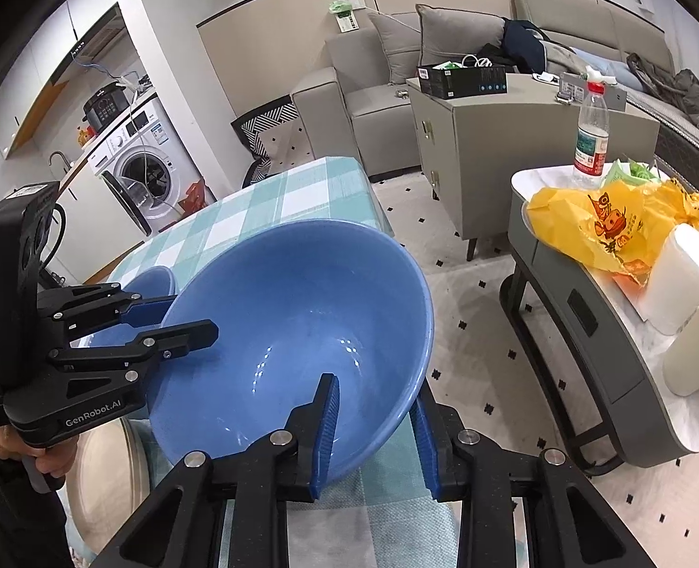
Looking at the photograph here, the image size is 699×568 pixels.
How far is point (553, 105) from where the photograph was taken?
42.9 cm

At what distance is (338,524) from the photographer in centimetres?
14.9

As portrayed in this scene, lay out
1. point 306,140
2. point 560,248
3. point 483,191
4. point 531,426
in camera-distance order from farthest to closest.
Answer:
point 306,140
point 483,191
point 531,426
point 560,248

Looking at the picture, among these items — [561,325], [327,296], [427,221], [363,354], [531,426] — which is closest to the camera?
[363,354]

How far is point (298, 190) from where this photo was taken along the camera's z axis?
46.6 cm

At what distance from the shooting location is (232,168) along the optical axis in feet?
4.876

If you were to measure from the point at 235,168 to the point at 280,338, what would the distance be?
5.336 feet

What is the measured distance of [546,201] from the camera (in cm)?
31.8

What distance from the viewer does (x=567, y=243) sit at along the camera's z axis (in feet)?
1.003

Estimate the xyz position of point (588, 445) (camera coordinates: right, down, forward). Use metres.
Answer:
(0.522, 0.343, 0.396)

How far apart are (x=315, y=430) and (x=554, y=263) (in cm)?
48.5

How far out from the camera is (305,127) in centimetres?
103.4

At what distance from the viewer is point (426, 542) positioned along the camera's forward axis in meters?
0.125

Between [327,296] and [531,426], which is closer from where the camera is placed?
[327,296]

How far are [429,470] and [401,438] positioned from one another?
128mm

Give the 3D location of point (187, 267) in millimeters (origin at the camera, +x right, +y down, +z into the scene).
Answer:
(-270, -32, 429)

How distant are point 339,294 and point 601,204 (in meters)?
0.486

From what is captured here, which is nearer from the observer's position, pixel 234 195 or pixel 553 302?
pixel 553 302

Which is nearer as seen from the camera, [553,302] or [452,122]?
[553,302]

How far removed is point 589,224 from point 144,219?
1.591m

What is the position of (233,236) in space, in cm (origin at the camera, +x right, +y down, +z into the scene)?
(-18.6, -7.9, 43.7)

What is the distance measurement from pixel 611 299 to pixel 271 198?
54.9 cm

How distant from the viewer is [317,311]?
0.207 meters
